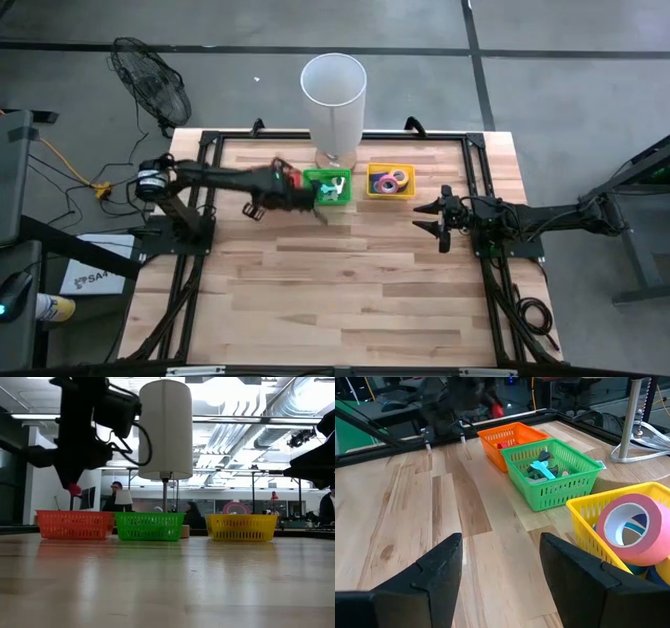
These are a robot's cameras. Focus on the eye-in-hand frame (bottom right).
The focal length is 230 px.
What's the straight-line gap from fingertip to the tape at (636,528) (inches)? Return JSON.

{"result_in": 7.7}

